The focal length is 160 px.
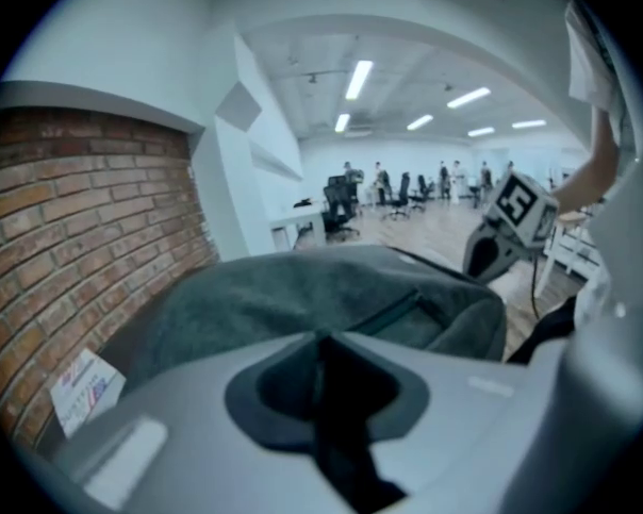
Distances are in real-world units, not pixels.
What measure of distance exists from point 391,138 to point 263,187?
454.5 cm

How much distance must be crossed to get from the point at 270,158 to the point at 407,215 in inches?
128.10

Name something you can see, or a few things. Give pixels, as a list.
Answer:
- brick wall (76, 228)

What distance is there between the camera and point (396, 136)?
154.48 inches

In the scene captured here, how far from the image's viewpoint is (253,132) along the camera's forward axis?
1148mm

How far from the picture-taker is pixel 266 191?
182.9cm

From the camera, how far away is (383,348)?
0.242 feet

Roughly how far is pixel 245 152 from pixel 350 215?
85.01 inches

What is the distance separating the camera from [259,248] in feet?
3.244

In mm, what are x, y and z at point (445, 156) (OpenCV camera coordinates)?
(4096, -3295, 3951)

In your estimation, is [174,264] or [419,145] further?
[419,145]

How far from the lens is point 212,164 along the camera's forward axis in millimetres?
653

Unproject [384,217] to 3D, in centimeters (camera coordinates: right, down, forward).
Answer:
(154.0, -95.7, 367.0)

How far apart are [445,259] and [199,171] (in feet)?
8.553

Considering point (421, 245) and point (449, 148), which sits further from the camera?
point (449, 148)

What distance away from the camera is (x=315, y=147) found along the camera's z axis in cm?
422.8

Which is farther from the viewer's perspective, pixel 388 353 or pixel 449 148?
pixel 449 148

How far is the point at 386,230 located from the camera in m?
2.966
